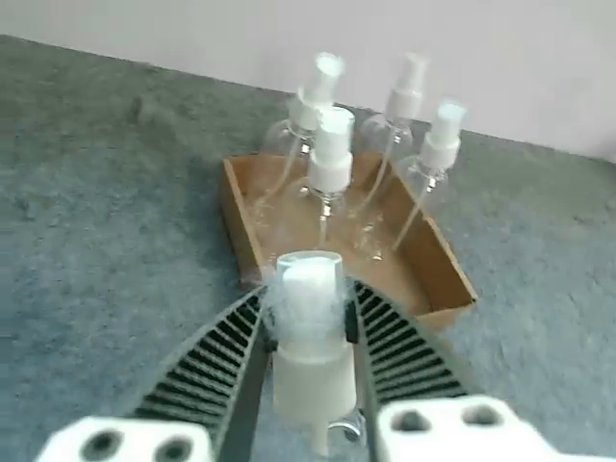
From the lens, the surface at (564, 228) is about 49.8 centimeters away.
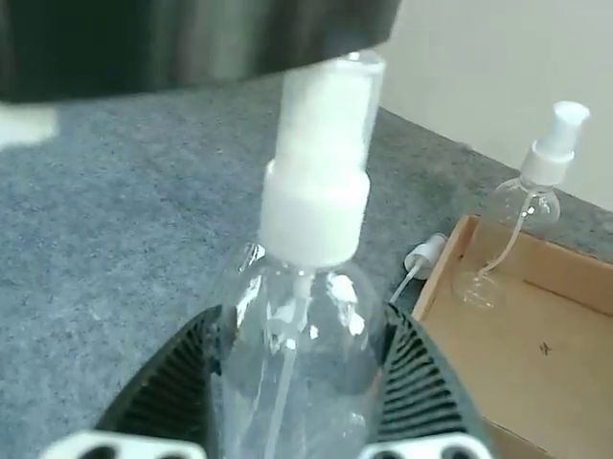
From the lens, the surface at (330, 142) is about 8.6 centimeters away.
